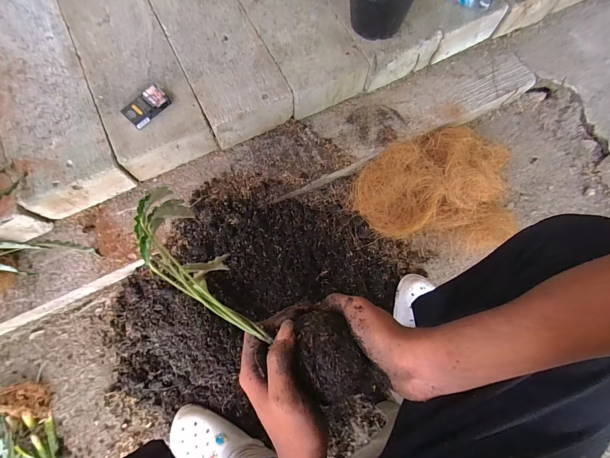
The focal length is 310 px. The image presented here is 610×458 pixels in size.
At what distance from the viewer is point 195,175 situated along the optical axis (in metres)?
0.740

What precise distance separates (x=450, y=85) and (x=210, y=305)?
834mm

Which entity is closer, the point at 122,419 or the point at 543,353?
the point at 543,353

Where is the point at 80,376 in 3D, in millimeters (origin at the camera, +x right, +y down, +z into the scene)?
(-492, 324, 673)

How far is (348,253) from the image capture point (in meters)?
0.731

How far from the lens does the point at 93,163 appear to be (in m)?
0.637

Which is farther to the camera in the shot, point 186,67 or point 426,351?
point 186,67

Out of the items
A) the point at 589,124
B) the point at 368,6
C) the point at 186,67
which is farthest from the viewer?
the point at 589,124

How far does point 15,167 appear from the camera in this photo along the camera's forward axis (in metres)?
0.630

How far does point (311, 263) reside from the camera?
722 mm

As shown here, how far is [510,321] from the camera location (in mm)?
235

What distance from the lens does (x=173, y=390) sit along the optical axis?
660mm

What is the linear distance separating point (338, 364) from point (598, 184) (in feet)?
2.979

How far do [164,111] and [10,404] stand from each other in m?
0.677

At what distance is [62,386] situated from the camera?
663mm

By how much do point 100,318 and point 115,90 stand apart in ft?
1.705

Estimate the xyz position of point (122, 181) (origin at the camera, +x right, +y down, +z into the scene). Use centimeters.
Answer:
(-40.7, -10.5, 68.4)

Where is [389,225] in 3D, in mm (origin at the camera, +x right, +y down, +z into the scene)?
(197, -8, 718)

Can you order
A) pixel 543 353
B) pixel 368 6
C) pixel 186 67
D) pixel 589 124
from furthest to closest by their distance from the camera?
pixel 589 124 → pixel 186 67 → pixel 368 6 → pixel 543 353

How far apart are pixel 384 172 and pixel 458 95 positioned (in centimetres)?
30.2

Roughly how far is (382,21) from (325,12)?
18.7 centimetres

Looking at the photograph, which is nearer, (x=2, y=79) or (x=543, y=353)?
(x=543, y=353)

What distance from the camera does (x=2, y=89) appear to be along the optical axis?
687 mm
